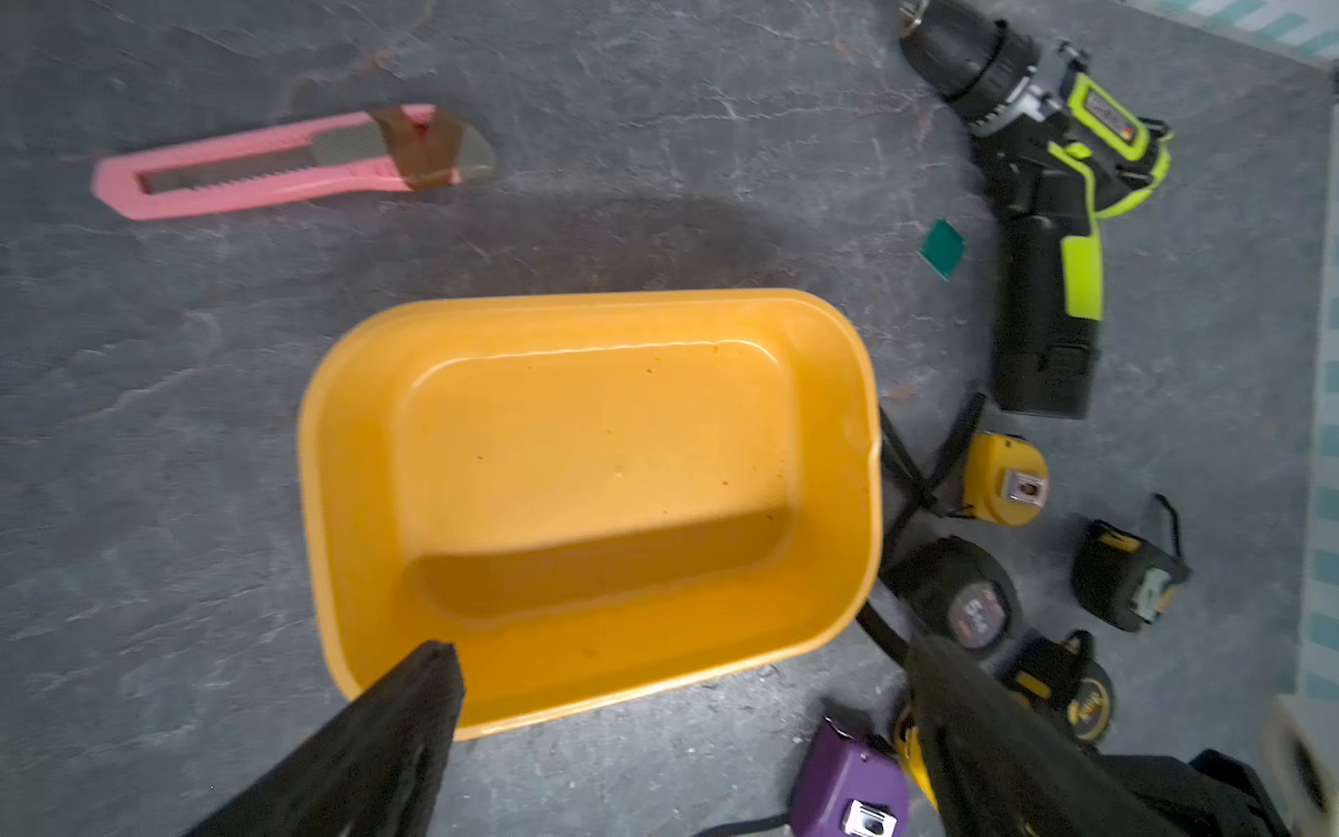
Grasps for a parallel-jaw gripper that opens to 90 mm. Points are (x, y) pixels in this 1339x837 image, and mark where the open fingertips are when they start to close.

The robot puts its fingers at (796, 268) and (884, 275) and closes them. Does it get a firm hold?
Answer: No

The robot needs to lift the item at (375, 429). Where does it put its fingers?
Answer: [[577, 287], [588, 345]]

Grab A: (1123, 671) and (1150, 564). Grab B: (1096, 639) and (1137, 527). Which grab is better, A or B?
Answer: B

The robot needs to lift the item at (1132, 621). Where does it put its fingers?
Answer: [[1101, 635], [1129, 526]]

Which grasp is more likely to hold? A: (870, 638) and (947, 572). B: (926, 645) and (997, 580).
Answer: B

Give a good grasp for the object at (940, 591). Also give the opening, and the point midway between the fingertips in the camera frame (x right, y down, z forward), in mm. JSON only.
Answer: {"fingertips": [[923, 637], [968, 525]], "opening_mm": 77, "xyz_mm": [185, 109, 316]}

